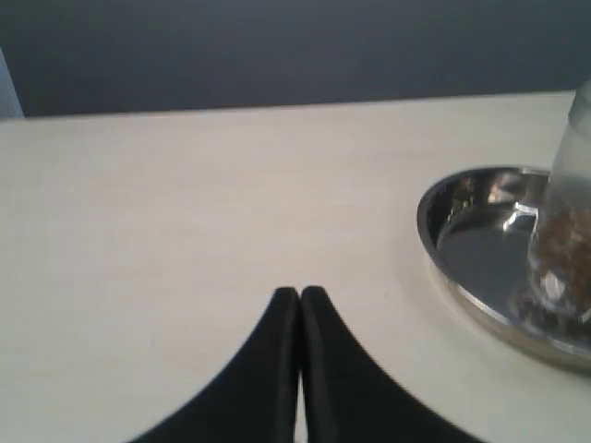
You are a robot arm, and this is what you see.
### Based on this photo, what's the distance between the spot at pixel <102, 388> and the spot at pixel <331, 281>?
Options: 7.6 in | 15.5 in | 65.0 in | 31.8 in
7.6 in

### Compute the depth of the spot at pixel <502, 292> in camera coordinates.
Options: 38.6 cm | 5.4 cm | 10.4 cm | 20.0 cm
38.6 cm

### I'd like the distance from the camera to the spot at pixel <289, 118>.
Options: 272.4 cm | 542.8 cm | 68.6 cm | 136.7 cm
68.6 cm

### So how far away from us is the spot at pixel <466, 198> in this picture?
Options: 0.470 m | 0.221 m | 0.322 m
0.470 m

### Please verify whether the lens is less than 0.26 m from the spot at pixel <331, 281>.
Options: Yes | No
No

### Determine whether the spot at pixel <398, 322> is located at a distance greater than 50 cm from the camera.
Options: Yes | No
No

